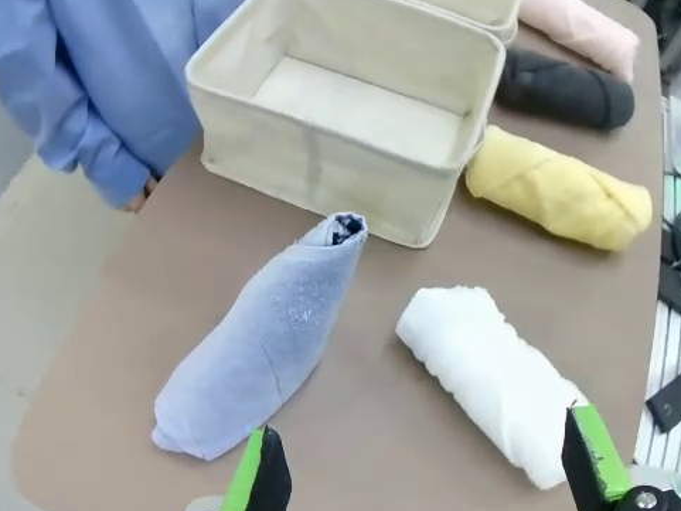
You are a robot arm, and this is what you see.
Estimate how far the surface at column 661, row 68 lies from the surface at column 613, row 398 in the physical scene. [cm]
about 242.1cm
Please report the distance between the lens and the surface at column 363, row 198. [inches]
about 19.9in
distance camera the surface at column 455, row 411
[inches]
about 18.4in
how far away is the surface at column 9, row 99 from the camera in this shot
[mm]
about 545mm
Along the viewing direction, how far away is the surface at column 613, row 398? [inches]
about 19.1in
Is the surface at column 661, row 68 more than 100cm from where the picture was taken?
yep
